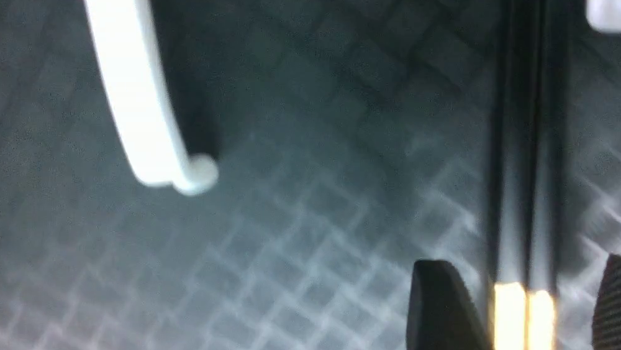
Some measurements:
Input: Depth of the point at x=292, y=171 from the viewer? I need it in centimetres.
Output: 13.3 cm
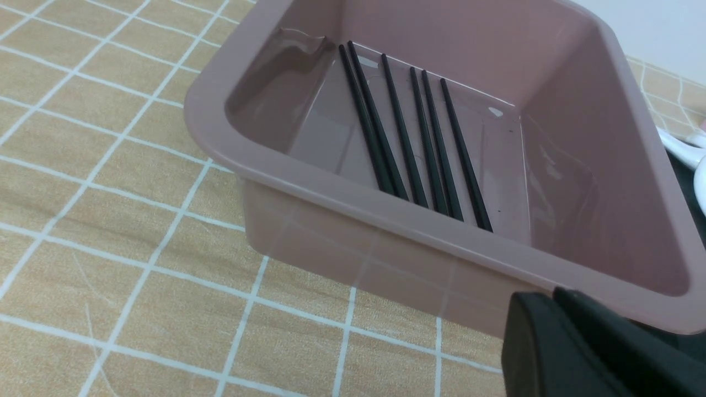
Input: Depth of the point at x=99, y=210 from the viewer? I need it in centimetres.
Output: 23.8 cm
